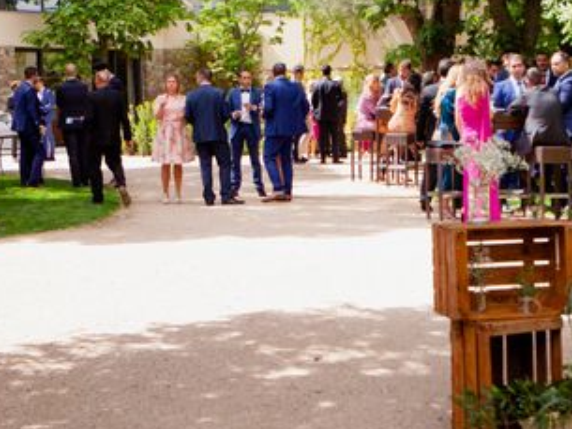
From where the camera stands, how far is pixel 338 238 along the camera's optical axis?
521 inches

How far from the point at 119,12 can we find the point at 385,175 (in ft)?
50.5

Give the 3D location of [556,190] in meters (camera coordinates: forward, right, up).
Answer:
(13.94, 3.16, 0.28)

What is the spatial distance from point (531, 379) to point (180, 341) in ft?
10.1

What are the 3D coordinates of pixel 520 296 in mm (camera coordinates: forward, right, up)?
(5871, 1149, -405)

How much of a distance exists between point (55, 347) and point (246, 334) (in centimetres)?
129

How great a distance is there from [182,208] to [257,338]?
8808 mm

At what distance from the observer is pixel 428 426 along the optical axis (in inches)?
242

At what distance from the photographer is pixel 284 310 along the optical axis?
30.4 feet

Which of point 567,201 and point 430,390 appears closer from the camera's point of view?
point 430,390

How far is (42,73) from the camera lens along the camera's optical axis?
36.7 meters

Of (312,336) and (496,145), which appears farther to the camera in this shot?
(312,336)

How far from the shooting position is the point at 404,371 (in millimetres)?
7244

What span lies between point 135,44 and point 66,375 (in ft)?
94.5

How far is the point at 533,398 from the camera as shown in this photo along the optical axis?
556cm

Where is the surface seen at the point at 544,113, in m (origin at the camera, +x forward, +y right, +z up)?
(13.88, 3.03, 1.18)

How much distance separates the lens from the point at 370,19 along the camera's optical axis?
85.2ft

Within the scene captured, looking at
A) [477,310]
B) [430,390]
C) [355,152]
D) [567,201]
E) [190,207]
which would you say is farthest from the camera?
[355,152]

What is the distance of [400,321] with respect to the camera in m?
8.68

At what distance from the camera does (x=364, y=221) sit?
14.8 m

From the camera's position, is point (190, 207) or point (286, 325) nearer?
point (286, 325)

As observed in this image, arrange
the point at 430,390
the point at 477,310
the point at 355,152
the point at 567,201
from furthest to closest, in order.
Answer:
the point at 355,152, the point at 567,201, the point at 430,390, the point at 477,310

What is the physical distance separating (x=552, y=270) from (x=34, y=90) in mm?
16242
